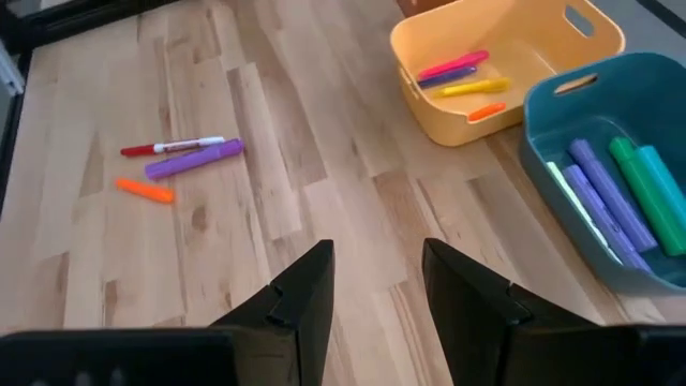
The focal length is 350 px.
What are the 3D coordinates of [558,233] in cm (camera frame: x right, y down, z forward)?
(20.2, 3.9, 33.2)

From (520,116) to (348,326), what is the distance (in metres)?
0.273

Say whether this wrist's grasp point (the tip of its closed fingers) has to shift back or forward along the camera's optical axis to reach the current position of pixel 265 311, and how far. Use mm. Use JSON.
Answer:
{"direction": "back", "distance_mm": 46}

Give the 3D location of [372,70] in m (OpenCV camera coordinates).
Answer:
(0.033, -0.164, 0.464)

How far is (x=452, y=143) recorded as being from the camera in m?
0.377

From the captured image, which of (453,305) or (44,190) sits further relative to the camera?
(44,190)

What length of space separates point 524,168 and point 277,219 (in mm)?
267

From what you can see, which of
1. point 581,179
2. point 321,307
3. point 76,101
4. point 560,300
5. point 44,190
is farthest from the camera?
point 76,101

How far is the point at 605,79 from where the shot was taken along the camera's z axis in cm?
33.4

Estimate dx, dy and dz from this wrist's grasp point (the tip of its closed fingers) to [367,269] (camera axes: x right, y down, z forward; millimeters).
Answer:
(8, 57, 232)

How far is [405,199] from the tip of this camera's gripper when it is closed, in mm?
266

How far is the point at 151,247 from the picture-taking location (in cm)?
38.4

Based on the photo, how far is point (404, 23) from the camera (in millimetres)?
379

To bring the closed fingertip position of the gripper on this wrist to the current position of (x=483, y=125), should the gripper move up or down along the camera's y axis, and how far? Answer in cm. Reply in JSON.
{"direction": "up", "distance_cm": 8.6}

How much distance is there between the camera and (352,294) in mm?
332

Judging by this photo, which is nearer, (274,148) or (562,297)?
(562,297)

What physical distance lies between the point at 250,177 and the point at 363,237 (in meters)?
0.155

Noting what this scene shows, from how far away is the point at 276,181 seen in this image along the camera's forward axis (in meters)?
0.403

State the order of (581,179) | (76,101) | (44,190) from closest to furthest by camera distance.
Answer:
(581,179) < (44,190) < (76,101)

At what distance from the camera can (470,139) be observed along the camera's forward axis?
378mm

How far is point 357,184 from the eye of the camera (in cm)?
38.6

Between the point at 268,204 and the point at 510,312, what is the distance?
349mm

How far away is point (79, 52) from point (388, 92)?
1.726 feet

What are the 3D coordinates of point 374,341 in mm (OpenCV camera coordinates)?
(24, 133, 310)

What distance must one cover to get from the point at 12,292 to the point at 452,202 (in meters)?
0.491

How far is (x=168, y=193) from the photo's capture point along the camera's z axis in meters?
0.410

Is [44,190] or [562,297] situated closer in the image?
[562,297]
